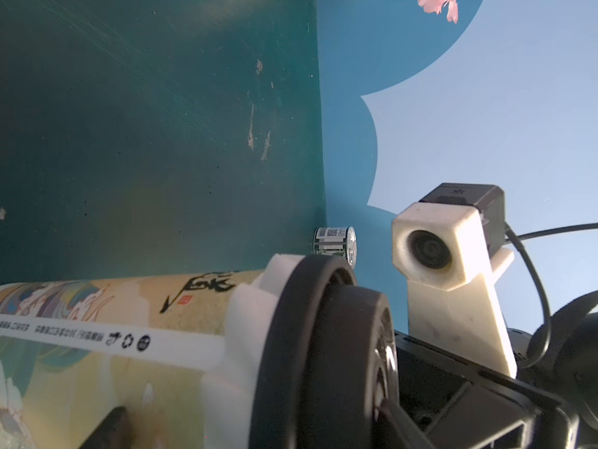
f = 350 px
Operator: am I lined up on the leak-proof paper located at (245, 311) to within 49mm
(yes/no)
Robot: yes
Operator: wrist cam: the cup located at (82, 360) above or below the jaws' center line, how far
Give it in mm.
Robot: up: 1mm
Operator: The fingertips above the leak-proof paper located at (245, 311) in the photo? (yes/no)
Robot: no
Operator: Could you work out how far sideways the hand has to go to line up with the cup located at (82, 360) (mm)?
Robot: left: 51mm
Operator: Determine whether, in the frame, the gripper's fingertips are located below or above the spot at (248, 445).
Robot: above
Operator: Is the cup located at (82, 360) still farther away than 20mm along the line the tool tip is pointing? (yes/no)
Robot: no
